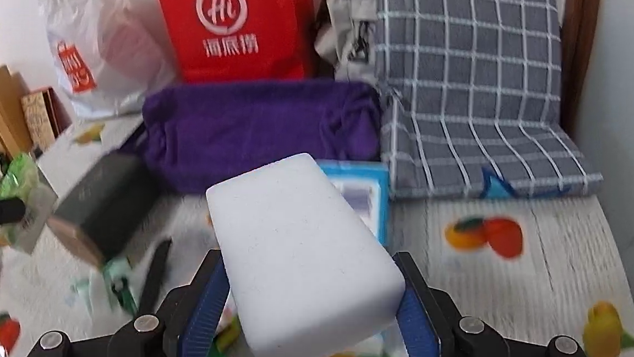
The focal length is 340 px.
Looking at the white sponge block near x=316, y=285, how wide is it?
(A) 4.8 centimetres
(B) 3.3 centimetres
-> A
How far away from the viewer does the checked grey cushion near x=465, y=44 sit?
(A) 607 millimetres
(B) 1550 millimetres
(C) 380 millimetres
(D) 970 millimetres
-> C
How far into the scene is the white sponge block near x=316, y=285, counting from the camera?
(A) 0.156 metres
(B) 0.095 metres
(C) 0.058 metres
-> B
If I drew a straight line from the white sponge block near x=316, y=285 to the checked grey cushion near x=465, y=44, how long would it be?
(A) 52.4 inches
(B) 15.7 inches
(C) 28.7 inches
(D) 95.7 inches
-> B
